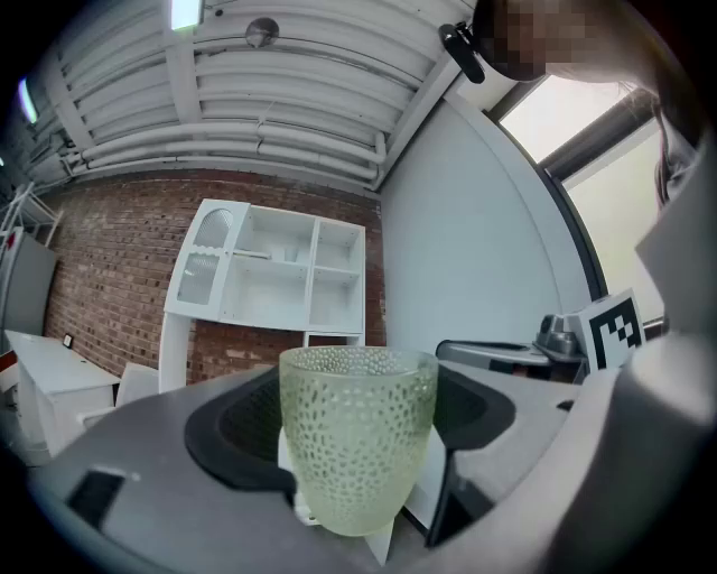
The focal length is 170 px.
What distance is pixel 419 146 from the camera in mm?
1112

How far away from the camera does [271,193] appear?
1219mm

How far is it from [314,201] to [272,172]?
48.3cm

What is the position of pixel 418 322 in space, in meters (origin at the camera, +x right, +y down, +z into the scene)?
(0.364, 0.223, 0.984)

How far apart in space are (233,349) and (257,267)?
52.0 cm

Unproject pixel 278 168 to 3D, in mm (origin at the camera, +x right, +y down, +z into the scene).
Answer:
(-698, -1023, 1224)

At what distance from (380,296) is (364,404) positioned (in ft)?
4.172

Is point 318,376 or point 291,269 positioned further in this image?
point 291,269

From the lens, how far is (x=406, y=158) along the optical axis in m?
1.275

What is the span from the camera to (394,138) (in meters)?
1.162

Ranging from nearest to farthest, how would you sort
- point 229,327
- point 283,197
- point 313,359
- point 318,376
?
point 318,376 → point 313,359 → point 229,327 → point 283,197

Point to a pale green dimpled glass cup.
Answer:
(356, 432)

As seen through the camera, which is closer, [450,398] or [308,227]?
[450,398]

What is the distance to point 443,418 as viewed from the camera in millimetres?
80

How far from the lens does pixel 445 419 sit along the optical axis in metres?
0.078

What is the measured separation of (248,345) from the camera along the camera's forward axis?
0.884 metres

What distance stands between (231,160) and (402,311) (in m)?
1.827

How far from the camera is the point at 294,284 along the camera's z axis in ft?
3.376
